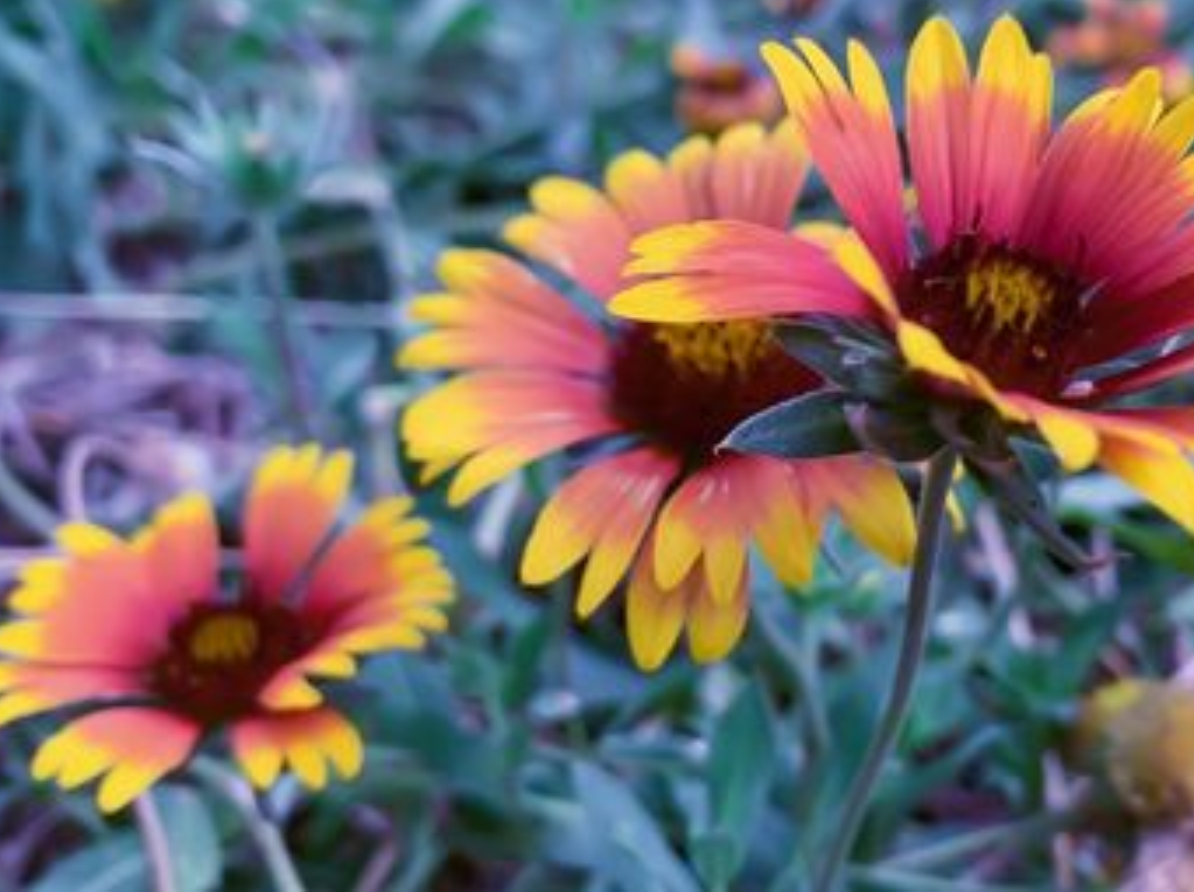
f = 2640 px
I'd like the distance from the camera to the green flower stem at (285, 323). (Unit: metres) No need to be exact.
approximately 0.36 metres

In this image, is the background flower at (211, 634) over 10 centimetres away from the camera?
yes

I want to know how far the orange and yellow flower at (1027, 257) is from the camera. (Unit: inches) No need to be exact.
approximately 10 inches

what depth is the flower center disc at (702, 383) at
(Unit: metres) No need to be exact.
approximately 0.27 metres

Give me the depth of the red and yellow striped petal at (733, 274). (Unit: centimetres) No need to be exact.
approximately 23 centimetres

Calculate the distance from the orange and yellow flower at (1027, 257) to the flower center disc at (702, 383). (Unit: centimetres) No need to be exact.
approximately 4 centimetres

